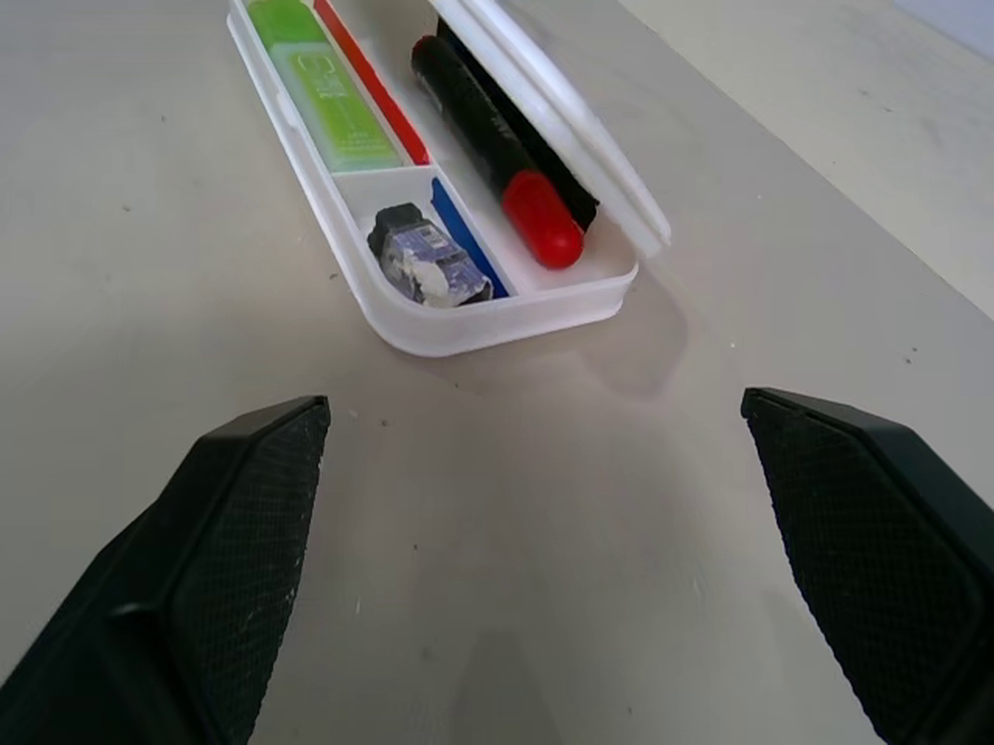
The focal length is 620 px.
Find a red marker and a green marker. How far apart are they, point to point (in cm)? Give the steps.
Red marker: pixel (533, 205), depth ≈ 20.0 cm
Green marker: pixel (350, 138), depth ≈ 19.8 cm
Difference in the image plane ≈ 6.3 cm
Depth difference = 20.0 - 19.8 = 0.2 cm
Total distance = √(difference in the image plane² + depth difference²) = √(6.3² + 0.2²) = 6.3 cm
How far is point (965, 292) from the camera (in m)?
0.272
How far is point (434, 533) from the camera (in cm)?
13.9
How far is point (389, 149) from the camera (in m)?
0.199
